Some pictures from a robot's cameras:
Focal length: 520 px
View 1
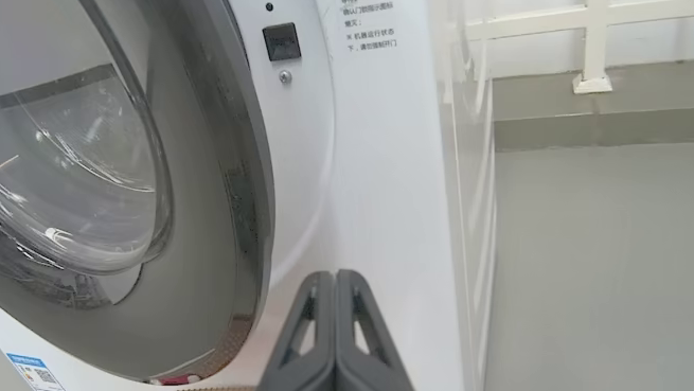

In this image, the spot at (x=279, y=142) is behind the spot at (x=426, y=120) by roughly 6 cm.
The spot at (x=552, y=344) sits 66 cm from the camera.
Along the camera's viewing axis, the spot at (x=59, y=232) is 47 cm out.
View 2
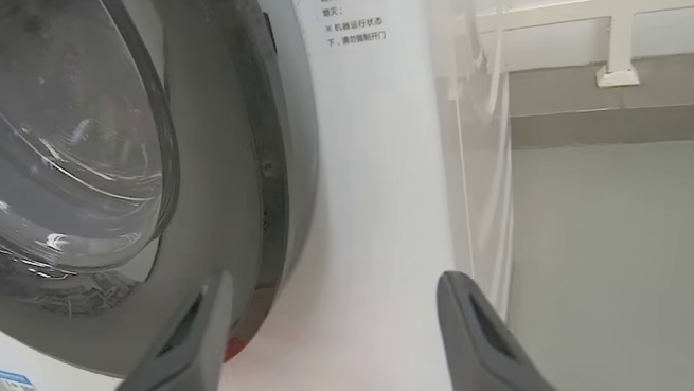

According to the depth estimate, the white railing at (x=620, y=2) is 93 cm from the camera.
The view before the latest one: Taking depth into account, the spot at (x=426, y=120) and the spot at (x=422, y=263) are 11 cm apart.
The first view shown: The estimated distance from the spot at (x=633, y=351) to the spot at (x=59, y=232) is 65 cm.
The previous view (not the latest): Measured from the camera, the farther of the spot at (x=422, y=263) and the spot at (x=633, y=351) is the spot at (x=633, y=351).
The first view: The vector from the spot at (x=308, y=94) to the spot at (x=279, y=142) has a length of 5 cm.
